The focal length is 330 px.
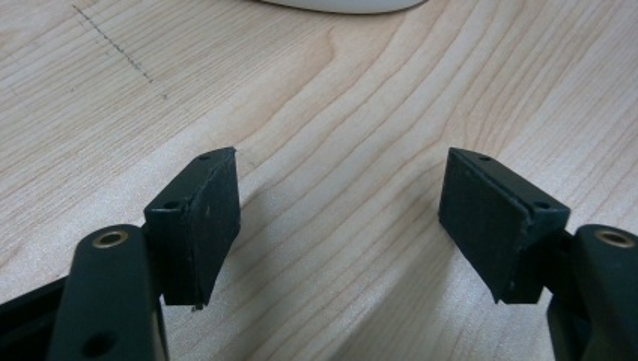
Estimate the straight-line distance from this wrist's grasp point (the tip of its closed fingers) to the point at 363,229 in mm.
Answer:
16

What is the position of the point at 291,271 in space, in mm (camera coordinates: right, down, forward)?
(-8, 27, 99)

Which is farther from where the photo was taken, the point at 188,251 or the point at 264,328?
the point at 264,328

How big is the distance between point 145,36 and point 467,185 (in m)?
0.141

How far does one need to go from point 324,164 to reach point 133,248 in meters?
0.066

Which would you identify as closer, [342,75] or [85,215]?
[85,215]

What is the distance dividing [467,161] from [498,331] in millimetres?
50

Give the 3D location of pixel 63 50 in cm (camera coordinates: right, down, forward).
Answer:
(-10.8, -5.5, 13.6)

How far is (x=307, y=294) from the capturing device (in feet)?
0.315

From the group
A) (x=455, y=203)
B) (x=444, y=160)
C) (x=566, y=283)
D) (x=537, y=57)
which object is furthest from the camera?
(x=537, y=57)

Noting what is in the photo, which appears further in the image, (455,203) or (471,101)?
(471,101)

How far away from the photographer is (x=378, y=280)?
9.8cm

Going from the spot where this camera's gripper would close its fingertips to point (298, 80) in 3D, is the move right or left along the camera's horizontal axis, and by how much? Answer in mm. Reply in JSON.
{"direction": "left", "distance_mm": 18}

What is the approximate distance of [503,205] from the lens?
68mm

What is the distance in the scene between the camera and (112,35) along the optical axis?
0.140 meters

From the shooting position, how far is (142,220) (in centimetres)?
10.6

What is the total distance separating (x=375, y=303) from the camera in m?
0.095

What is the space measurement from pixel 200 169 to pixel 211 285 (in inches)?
1.11

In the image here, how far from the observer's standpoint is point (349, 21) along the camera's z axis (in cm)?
14.5

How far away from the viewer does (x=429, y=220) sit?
0.348 ft

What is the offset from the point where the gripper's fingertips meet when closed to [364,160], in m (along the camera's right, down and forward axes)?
(0.006, -0.009, 0.004)

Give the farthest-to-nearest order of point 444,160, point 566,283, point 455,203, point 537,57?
point 537,57 → point 444,160 → point 455,203 → point 566,283

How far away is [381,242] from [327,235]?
0.017 m

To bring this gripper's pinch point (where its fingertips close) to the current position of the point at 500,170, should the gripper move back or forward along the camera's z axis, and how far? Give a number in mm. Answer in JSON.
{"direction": "back", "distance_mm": 35}

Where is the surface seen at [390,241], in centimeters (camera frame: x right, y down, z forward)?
(2.2, 1.9, 10.3)

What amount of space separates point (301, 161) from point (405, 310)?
58 mm

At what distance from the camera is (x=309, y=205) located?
10.8 cm
